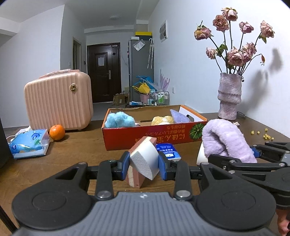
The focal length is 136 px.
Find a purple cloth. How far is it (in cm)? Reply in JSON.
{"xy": [178, 116], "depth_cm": 46.8}
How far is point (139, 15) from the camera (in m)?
2.741
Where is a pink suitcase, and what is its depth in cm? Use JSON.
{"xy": [58, 100], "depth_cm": 44.4}
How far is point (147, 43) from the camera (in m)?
2.723
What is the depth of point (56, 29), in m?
1.833
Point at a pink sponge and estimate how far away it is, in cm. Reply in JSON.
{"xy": [135, 178], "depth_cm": 23.5}
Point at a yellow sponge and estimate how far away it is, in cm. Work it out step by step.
Pixel: (162, 119)
Endpoints: (151, 121), (173, 119)
Size in the image = √((173 - 151)² + (121 - 119)²) = 22 px
Physical size ≈ 7.8 cm
Distance from the camera = focal length × physical size / size in the image = 136 × 7.8 / 22 = 48.2 cm
